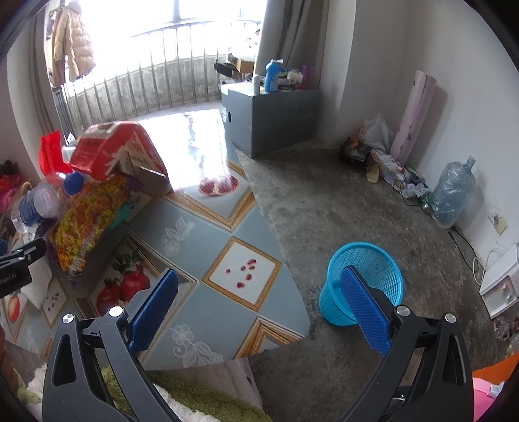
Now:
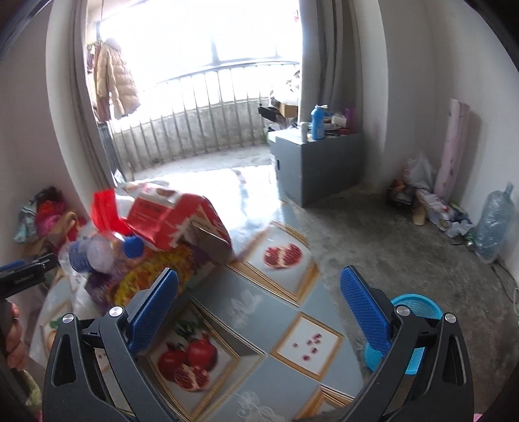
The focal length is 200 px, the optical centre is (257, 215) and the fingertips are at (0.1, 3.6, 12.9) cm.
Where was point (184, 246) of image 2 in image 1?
[120, 176]
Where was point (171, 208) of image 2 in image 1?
[108, 138]
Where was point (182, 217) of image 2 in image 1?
[118, 146]
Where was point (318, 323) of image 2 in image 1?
[252, 249]
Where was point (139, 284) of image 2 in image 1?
[77, 218]
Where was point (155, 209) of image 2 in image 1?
[94, 144]
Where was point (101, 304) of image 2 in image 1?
[45, 246]
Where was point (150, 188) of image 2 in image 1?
[93, 127]
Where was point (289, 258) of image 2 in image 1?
[224, 186]
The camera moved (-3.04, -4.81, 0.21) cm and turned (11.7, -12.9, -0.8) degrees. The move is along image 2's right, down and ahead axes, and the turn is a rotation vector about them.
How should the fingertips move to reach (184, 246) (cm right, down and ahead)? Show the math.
Same point in image 1: (120, 176)
Lens distortion: too large to triangulate
Estimated depth: about 26.0 cm
Right of the camera: about -10.1 cm
Down from the camera: about 4.3 cm
Offset = (right, down, depth) - fingertips = (-10.1, 4.3, 26.0) - (0.1, 3.6, 12.9) = (-10.2, 0.7, 13.1) cm
Would closing now pinch that exact spot? no
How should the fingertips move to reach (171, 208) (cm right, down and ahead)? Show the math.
Same point in image 1: (108, 138)
Lens distortion: too large to triangulate
Estimated depth: about 24.3 cm
Right of the camera: about -11.2 cm
Down from the camera: about -0.9 cm
Offset = (right, down, depth) - fingertips = (-11.2, -0.9, 24.3) - (0.1, 3.6, 12.9) = (-11.3, -4.5, 11.4) cm
Would closing now pinch that exact spot? no
